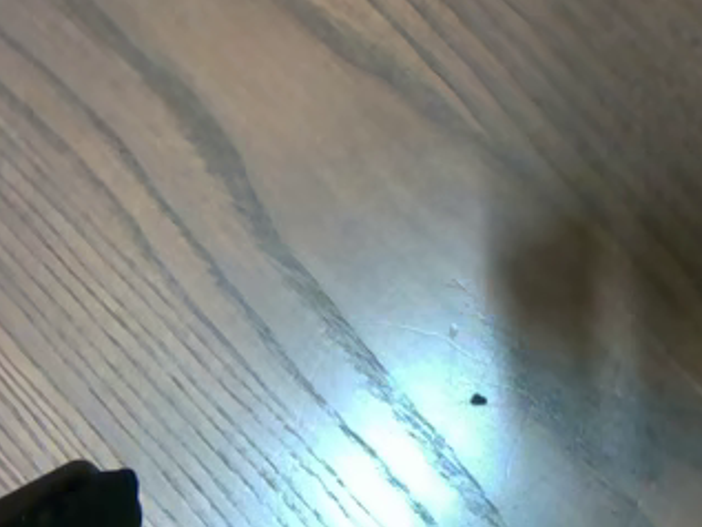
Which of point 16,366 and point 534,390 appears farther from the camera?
point 16,366

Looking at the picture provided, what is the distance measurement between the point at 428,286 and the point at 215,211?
0.07m

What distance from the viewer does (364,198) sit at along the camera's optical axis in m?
0.20

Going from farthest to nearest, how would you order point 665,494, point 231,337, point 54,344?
point 54,344, point 231,337, point 665,494

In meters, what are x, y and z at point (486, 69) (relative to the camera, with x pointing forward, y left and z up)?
(0.192, -0.037, 0.053)

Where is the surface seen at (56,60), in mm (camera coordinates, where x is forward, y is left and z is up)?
(240, 90, 63)

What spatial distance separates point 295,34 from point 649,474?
0.16 meters

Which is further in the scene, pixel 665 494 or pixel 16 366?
pixel 16 366

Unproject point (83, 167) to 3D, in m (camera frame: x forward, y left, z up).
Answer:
(0.236, 0.081, 0.030)

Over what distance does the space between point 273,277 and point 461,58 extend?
82 mm

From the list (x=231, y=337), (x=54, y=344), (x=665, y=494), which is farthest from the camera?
(x=54, y=344)

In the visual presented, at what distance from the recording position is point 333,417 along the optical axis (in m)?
0.21

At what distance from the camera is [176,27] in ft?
0.74

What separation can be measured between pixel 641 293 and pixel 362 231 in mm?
78

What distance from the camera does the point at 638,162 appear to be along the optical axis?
177mm

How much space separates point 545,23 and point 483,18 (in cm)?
1.7

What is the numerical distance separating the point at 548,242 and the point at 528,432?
0.168 feet

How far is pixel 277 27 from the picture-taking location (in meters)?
0.21

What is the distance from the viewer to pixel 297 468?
0.693ft

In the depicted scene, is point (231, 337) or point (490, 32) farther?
point (231, 337)

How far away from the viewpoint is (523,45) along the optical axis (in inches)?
7.40

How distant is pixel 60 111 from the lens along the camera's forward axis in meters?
0.24

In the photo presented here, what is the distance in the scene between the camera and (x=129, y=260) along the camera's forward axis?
0.756 feet
